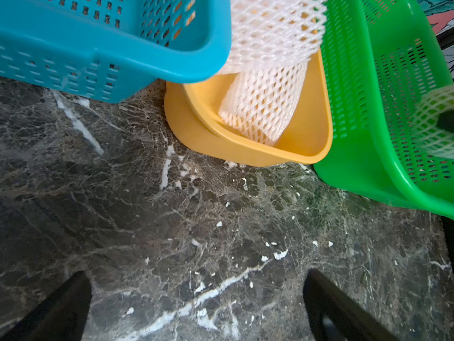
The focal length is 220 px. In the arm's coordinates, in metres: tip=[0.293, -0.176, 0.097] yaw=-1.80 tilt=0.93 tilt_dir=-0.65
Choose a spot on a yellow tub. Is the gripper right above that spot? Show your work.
Yellow tub: pixel (192, 101)
Where the gripper would land: (141, 266)
Error right in the image ≈ 0.007 m
Error up in the image ≈ 0.095 m
Image right, in the arm's axes = (cos(yaw), sin(yaw)) = (cos(-1.80), sin(-1.80)) = (-0.227, -0.974)
Image up, in the arm's axes = (-sin(yaw), cos(yaw)) = (0.974, -0.227)
Move = error right × image right + error up × image up = 0.007 × (-0.227, -0.974) + 0.095 × (0.974, -0.227) = (0.091, -0.028) m
New position = tip + move = (0.293, -0.176) + (0.091, -0.028) = (0.384, -0.204) m
Length of the move = √(0.091² + (-0.028)²) = 0.095 m
Lined up (within 0.02 m)? 0.095 ≥ 0.02, so no
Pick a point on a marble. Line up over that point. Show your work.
Marble: pixel (11, 208)
Where the gripper would land: (141, 266)
Error right in the image ≈ -0.084 m
Error up in the image ≈ 0.035 m
Image right, in the arm's axes = (cos(yaw), sin(yaw)) = (cos(-1.80), sin(-1.80)) = (-0.227, -0.974)
Image up, in the arm's axes = (-sin(yaw), cos(yaw)) = (0.974, -0.227)
Move = error right × image right + error up × image up = -0.084 × (-0.227, -0.974) + 0.035 × (0.974, -0.227) = (0.053, 0.074) m
New position = tip + move = (0.293, -0.176) + (0.053, 0.074) = (0.346, -0.102) m
Length of the move = √(0.053² + 0.074²) = 0.091 m
Lined up already (within 0.02 m)? 0.091 ≥ 0.02, so no
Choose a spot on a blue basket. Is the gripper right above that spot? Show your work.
Blue basket: pixel (83, 30)
Where the gripper would land: (141, 266)
Error right in the image ≈ -0.058 m
Error up in the image ≈ 0.080 m
Image right, in the arm's axes = (cos(yaw), sin(yaw)) = (cos(-1.80), sin(-1.80)) = (-0.227, -0.974)
Image up, in the arm's axes = (-sin(yaw), cos(yaw)) = (0.974, -0.227)
Move = error right × image right + error up × image up = -0.058 × (-0.227, -0.974) + 0.080 × (0.974, -0.227) = (0.091, 0.038) m
New position = tip + move = (0.293, -0.176) + (0.091, 0.038) = (0.384, -0.138) m
Length of the move = √(0.091² + 0.038²) = 0.099 m
Lined up (within 0.02 m)? 0.099 ≥ 0.02, so no
